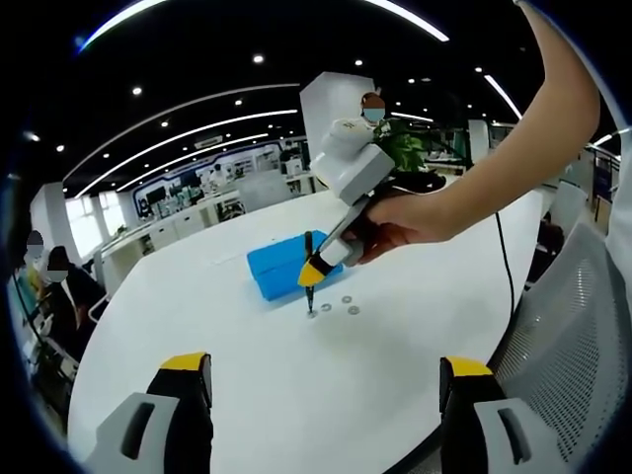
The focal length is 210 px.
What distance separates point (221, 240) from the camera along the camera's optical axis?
713mm

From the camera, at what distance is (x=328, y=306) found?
30.9 centimetres

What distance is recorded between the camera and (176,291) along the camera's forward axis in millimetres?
417

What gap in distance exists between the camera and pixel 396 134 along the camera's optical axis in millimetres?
634

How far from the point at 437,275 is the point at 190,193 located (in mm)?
5373

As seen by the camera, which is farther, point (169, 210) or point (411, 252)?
point (169, 210)

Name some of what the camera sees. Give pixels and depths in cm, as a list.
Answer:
- dark tweezers (308, 248): 25.6 cm
- desk (198, 327): 29.7 cm
- container (278, 272): 32.8 cm

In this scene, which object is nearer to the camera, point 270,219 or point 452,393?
point 452,393

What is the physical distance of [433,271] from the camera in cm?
33.9

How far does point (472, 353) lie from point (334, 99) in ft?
11.024

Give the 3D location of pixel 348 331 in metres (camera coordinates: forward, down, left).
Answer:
(0.258, 0.098, -0.026)

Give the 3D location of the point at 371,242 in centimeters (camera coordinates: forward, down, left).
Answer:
(24.1, -1.6, -5.1)

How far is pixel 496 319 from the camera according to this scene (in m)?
0.207

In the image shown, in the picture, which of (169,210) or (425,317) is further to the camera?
(169,210)

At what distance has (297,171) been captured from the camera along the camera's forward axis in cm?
339.5

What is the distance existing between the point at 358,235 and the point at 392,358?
5.62 inches

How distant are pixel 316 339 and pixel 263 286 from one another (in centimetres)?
12.8

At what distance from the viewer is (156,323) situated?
1.021ft
